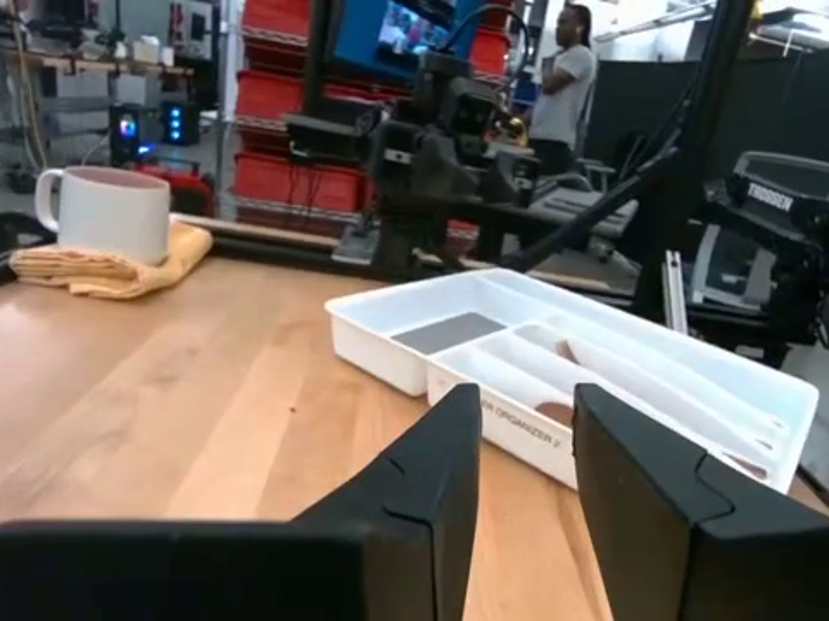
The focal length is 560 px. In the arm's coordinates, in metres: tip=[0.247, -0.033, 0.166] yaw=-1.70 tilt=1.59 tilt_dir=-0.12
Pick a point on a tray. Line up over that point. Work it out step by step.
Tray: pixel (577, 371)
Spot straight below the gripper: below the picture
Offset right in the picture: about 0.103 m
Offset up in the picture: about 0.361 m
Picture right, in the arm's axes = (cos(yaw), sin(yaw)) = (cos(-1.70), sin(-1.70)) = (-0.129, -0.992)
Picture up, in the arm's axes = (-sin(yaw), cos(yaw)) = (0.992, -0.129)
Move = offset right * picture right + offset up * picture up = 0.103 * (-0.129, -0.992) + 0.361 * (0.992, -0.129) = (0.345, -0.149) m
Goal = tip + move = (0.247, -0.033) + (0.345, -0.149) = (0.592, -0.182) m
Distance to move = sqrt(0.345^2 + (-0.149)^2) = 0.376 m
Already lined up (within 0.02 m)? 0.376 >= 0.02, so no
